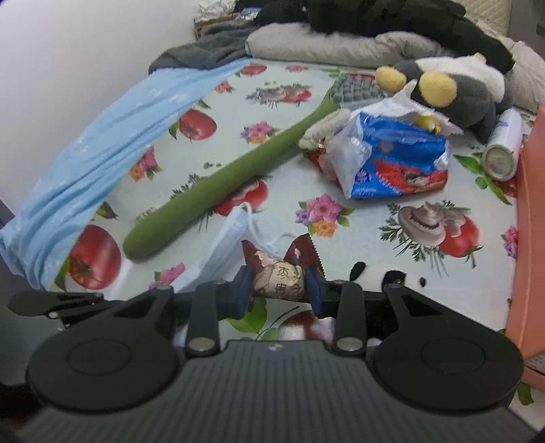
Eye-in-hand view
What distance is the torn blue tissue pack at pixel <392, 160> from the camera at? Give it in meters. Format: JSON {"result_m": 0.268}
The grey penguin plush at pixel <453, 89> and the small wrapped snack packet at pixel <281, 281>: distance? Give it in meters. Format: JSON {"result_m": 0.321}
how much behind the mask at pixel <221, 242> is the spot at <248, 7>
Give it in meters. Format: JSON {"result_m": 1.109}
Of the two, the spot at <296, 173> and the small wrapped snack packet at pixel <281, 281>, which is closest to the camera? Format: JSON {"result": "small wrapped snack packet at pixel <281, 281>"}
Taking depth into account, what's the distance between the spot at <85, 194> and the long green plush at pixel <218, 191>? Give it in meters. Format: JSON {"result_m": 0.255}
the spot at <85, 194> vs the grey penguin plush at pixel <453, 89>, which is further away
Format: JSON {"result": "spot at <85, 194>"}
